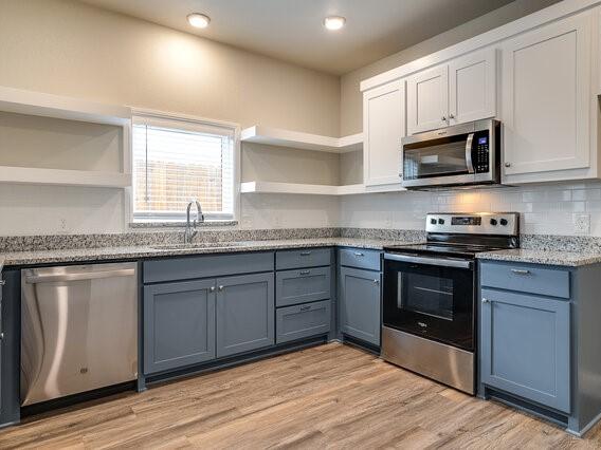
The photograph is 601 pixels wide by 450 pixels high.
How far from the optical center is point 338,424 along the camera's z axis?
7.41ft

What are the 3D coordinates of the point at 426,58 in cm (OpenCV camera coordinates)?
(98, -129, 313)

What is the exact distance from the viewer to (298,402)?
2.51 metres

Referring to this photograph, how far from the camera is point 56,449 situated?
2016 mm

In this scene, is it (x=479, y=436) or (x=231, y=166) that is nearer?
(x=479, y=436)

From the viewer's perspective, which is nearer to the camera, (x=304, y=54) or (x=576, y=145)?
(x=576, y=145)

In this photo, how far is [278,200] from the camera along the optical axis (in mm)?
4037

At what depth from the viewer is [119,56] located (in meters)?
3.14

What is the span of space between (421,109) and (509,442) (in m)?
2.32

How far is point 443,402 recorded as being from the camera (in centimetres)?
251

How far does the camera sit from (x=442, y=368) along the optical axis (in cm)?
274

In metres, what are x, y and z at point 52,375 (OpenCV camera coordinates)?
(-1.44, 0.88, 2.36)

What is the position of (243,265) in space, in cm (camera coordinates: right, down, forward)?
(-44, 31, 311)

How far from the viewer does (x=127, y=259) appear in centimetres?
262

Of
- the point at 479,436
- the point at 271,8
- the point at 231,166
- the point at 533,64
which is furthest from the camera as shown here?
the point at 231,166

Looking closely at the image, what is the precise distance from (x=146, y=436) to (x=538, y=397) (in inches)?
85.1

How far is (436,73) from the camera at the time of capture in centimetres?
306

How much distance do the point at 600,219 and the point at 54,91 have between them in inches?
147

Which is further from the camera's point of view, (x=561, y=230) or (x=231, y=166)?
(x=231, y=166)

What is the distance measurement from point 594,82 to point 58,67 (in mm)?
3447

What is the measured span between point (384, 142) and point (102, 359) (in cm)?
269

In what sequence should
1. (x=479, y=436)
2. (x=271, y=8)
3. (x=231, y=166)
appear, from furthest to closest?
1. (x=231, y=166)
2. (x=271, y=8)
3. (x=479, y=436)

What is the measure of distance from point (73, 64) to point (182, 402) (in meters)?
2.50
